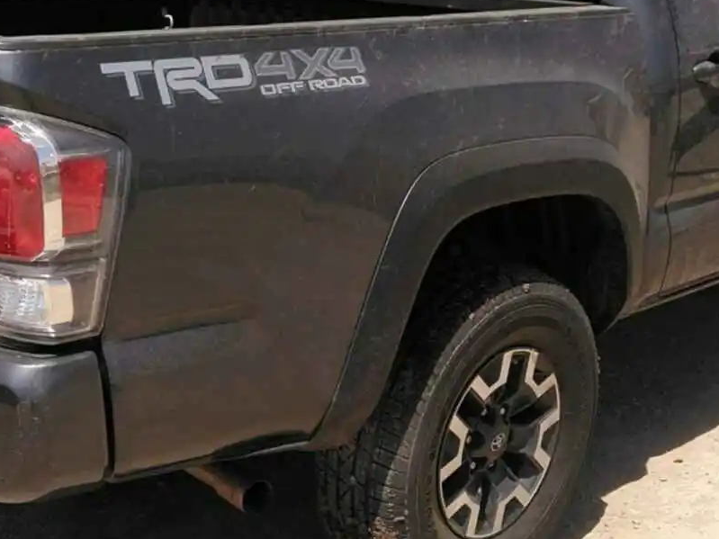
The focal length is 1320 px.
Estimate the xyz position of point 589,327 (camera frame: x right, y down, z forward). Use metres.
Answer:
(0.64, 0.16, 3.64)

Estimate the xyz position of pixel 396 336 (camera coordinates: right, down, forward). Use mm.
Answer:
(85, 153, 3026)

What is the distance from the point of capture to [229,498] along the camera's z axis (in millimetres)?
2945

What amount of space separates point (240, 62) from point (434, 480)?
3.91 feet

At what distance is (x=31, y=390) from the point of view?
2446 millimetres

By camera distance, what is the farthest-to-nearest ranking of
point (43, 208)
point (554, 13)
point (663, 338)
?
point (663, 338) > point (554, 13) > point (43, 208)

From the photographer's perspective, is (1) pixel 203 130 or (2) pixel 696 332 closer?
(1) pixel 203 130

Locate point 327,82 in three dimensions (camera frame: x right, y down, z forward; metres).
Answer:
(-0.07, -0.39, 2.78)

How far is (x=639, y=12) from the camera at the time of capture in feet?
11.9

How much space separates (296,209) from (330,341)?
33cm

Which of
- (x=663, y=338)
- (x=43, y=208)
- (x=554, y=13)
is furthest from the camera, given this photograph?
(x=663, y=338)

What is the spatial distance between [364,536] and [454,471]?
1.04 feet

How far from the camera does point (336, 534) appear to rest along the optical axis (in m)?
3.31

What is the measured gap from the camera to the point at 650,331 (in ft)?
18.6

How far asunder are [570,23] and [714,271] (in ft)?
3.86

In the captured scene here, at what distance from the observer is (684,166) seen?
3.83 meters

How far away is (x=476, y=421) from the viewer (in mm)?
3425

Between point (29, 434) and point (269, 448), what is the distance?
23.6 inches

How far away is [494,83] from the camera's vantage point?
3155 mm

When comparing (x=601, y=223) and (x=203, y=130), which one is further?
(x=601, y=223)

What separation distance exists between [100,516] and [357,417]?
124 centimetres

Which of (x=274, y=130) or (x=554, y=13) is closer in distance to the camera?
(x=274, y=130)

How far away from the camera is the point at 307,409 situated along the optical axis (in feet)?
9.53
